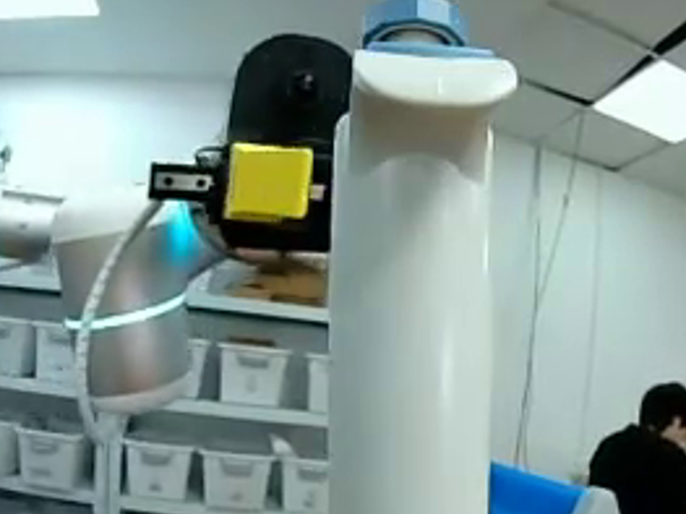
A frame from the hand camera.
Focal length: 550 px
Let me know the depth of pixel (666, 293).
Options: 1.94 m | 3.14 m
3.14 m

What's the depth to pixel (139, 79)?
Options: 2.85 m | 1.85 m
2.85 m

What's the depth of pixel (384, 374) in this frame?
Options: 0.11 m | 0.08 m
0.08 m

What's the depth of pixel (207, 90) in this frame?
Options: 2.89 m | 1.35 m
2.89 m

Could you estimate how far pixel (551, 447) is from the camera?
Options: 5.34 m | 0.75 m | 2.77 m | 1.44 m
2.77 m

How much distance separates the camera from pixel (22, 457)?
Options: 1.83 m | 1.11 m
1.83 m

